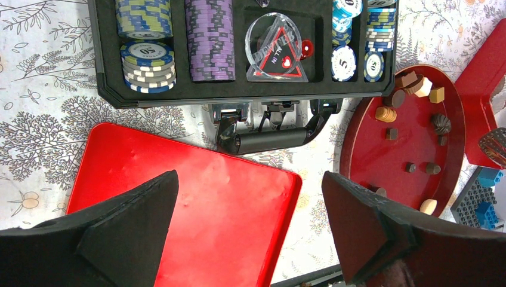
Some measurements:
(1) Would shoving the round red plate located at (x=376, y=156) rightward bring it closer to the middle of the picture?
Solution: no
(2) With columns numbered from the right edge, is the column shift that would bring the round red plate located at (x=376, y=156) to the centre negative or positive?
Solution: positive
